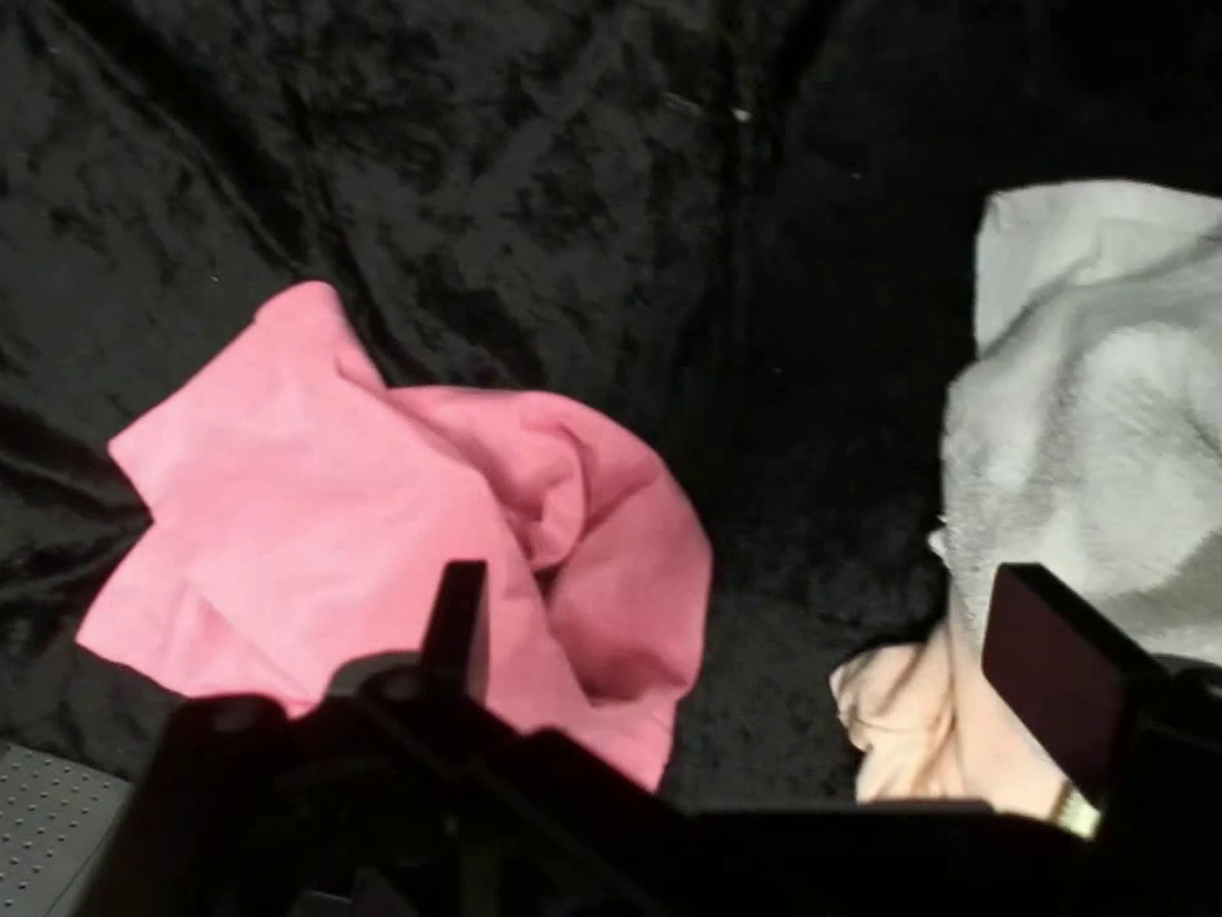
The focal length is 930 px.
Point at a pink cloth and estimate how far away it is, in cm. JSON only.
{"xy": [326, 482], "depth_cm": 34.4}
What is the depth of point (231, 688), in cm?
39.0
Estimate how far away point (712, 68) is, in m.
0.33
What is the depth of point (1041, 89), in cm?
33.1
